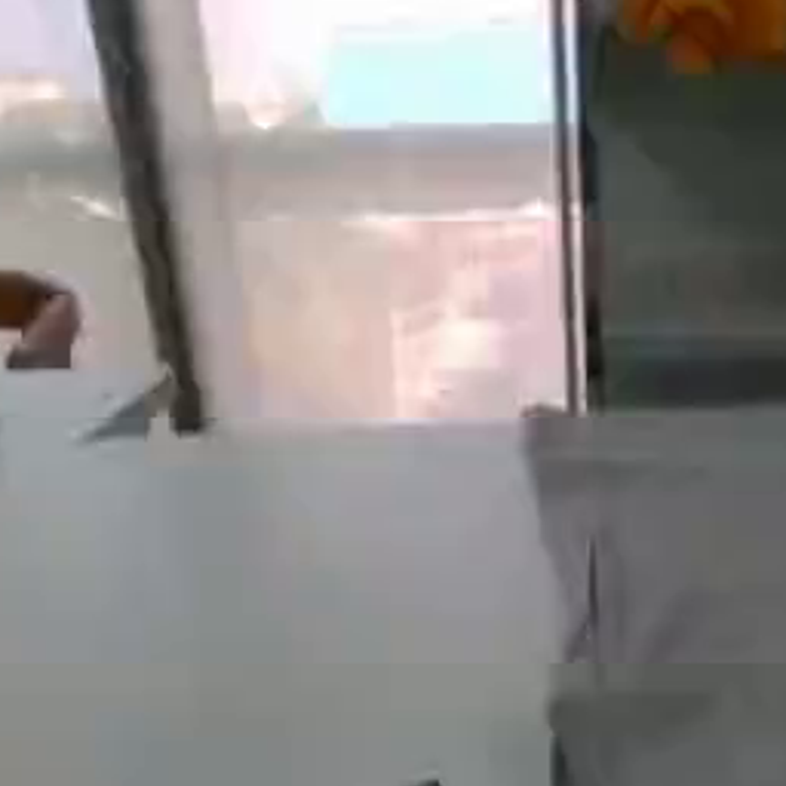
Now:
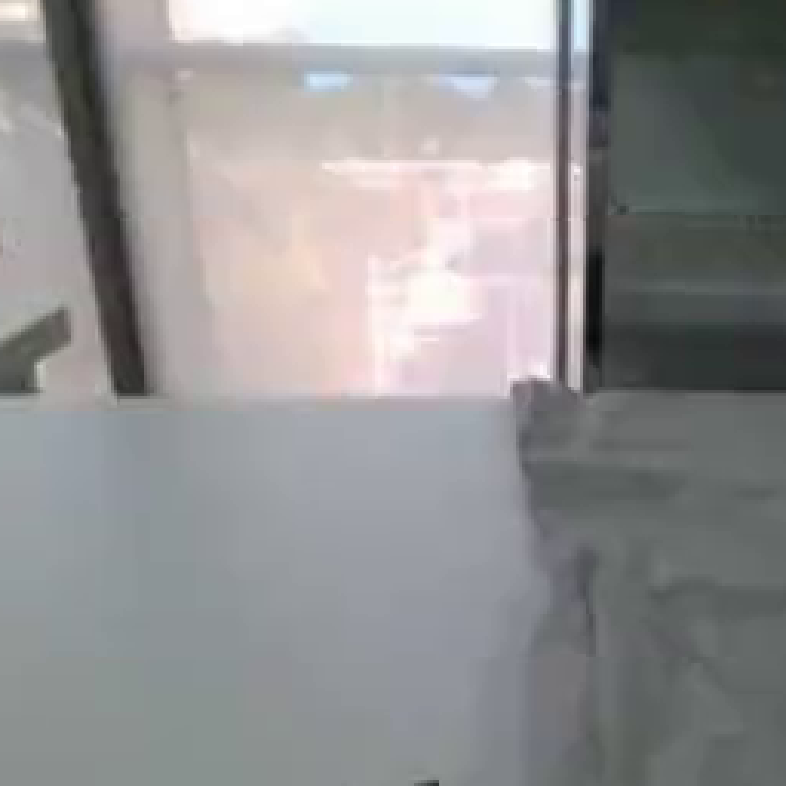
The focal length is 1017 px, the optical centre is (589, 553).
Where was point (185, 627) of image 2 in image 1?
[312, 571]
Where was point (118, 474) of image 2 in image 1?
[245, 485]
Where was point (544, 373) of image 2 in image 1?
[557, 400]
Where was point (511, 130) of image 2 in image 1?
[517, 192]
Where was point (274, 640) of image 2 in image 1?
[369, 576]
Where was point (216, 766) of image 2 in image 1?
[345, 638]
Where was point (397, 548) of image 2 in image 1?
[443, 521]
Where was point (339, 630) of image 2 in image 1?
[410, 569]
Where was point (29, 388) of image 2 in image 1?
[150, 434]
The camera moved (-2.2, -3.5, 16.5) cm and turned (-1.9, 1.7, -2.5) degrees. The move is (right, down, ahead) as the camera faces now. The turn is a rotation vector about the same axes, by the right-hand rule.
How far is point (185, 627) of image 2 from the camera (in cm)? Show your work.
Match in image 1: (312, 571)
Lens distortion: small
Without the rotation = (312, 571) rotated by (1.9, -1.7, 2.5) degrees = (279, 524)
Parallax in y = 524 - 627 = -103 px
Pixels from centre = 524 - 553 = -29 px
Depth = (focal length * move down - pixels from centre * move ahead) / parallax = (1017 * (-3.5) - (-29) * 16.5) / (-103) = (-3559.5 - (-478.5)) / (-103) = -3081 / (-103) = 29.9 cm
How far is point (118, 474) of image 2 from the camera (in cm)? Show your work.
Match in image 1: (245, 485)
Lens distortion: small
Without the rotation = (245, 485) rotated by (1.9, -1.7, 2.5) degrees = (214, 434)
Parallax in x = 214 - 118 = 96 px
Pixels from centre = 214 - 589 = -375 px
Depth = (focal length * move right - pixels from centre * move ahead) / parallax = (1017 * (-2.2) - (-375) * 16.5) / 96 = (-2237.4 - (-6187.5)) / 96 = 3950.1 / 96 = 41.1 cm
